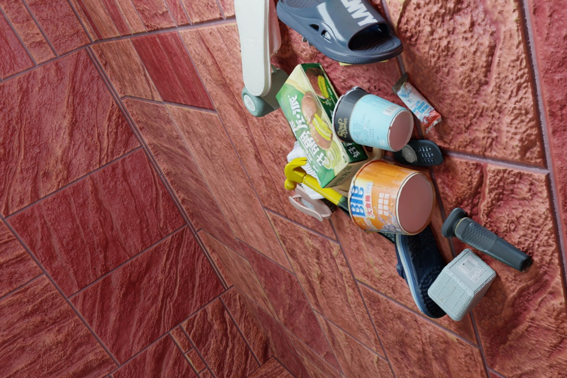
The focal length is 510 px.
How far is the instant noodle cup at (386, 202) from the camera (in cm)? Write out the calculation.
Edges: (348, 197), (434, 197)
True span ≈ 16.8 cm
Span in pixels = 434 − 348 = 86 px
Distance from the camera = focal length × true span ÷ span in pixels = 510 × 16.8 ÷ 86 = 99.6 cm
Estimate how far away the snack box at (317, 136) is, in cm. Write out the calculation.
Edges: (294, 68), (349, 177)
True span ≈ 25.3 cm
Span in pixels = √((349 − 294)² + (177 − 68)²) = 122 px
Distance from the camera = focal length × true span ÷ span in pixels = 510 × 25.3 ÷ 122 = 105.8 cm
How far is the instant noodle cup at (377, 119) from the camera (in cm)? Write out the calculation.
Edges: (335, 106), (409, 140)
True span ≈ 15.0 cm
Span in pixels = √((409 − 335)² + (140 − 106)²) = 81 px
Distance from the camera = focal length × true span ÷ span in pixels = 510 × 15.0 ÷ 81 = 94.4 cm
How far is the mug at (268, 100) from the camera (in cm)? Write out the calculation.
Edges: (246, 108), (288, 75)
True span ≈ 12.6 cm
Span in pixels = √((288 − 246)² + (108 − 75)²) = 53 px
Distance from the camera = focal length × true span ÷ span in pixels = 510 × 12.6 ÷ 53 = 121.2 cm
